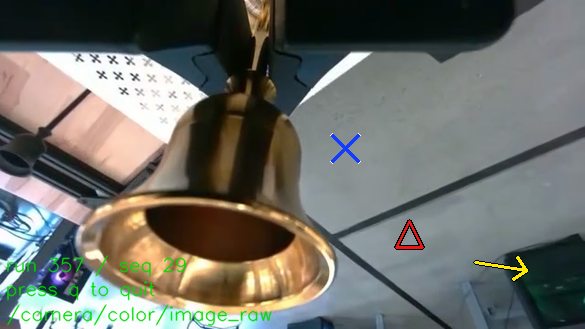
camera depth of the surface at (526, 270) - 1.82 m
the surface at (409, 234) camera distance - 1.91 m
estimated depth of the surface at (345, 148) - 1.46 m
